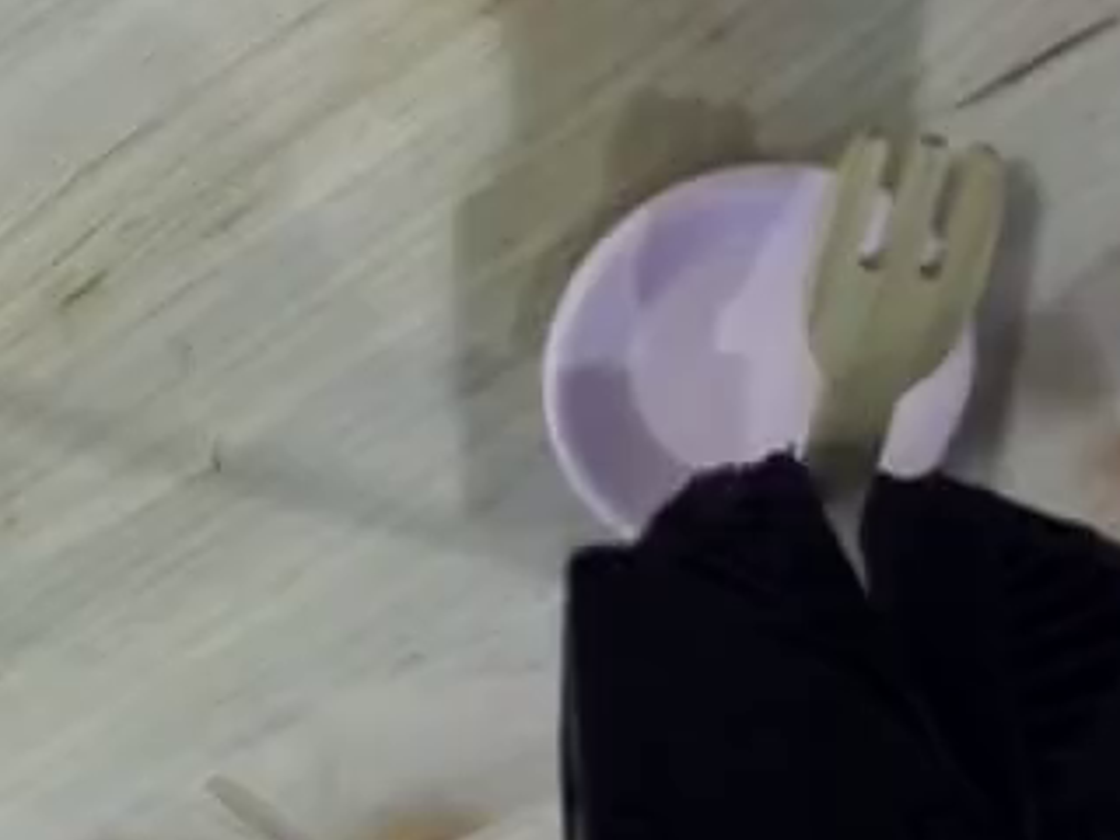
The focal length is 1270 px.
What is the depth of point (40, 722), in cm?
26.4
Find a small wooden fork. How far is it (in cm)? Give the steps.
Location: (901, 267)
Endpoints: (858, 489), (928, 139)
Apparent size = √((928 - 858)² + (489 - 139)²) = 357 px
Real size ≈ 5.5 cm
Distance from the camera = focal length × real size / apparent size = 1270 × 5.5 / 357 = 19.6 cm
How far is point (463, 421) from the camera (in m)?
0.244
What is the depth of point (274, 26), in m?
0.212
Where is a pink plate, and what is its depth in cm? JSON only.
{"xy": [677, 362], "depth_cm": 23.8}
